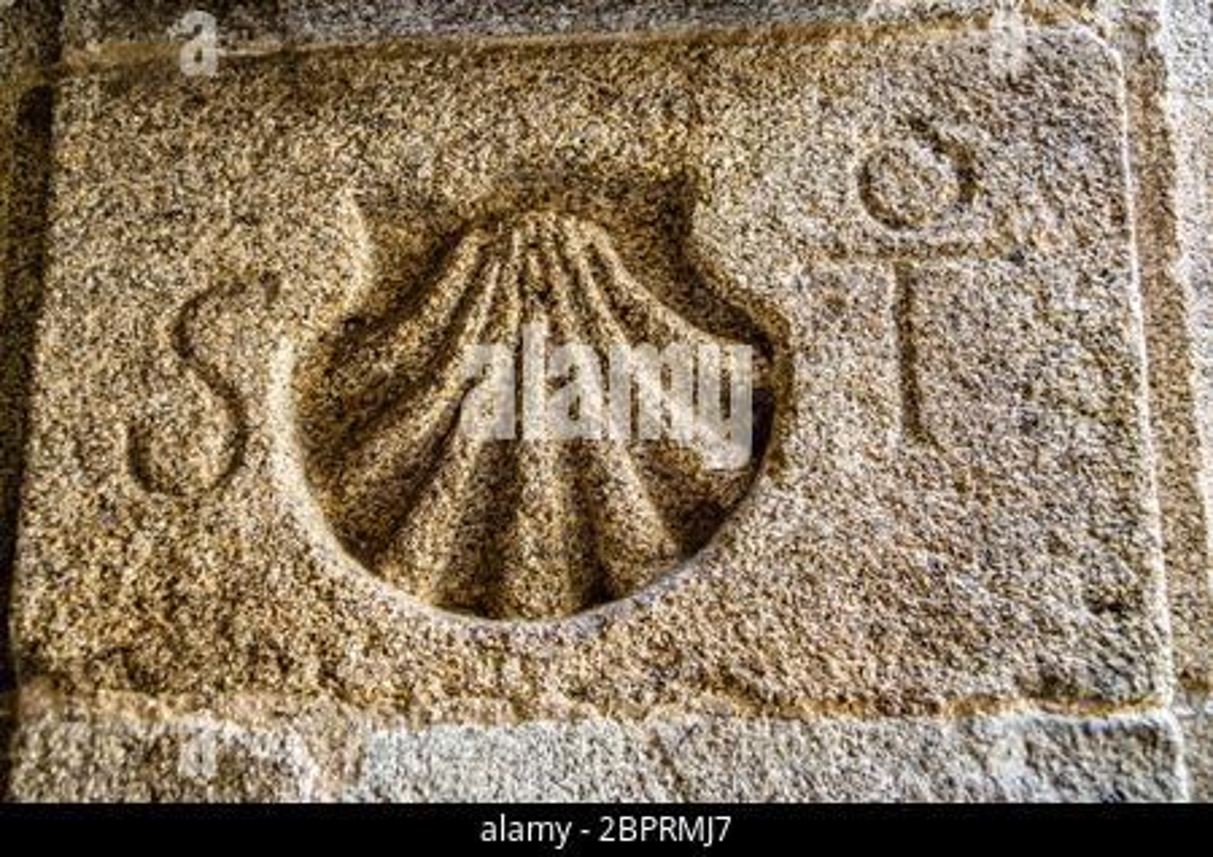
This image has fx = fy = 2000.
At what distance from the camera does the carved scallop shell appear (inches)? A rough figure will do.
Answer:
The camera is 30 in from the carved scallop shell.
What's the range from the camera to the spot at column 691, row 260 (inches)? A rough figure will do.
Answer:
Around 31 in.
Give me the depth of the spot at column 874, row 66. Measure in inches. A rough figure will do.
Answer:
That's 32 in.
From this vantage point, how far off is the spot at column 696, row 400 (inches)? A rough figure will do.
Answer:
That's 31 in.
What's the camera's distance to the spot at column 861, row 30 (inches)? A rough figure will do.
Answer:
32 in from the camera.
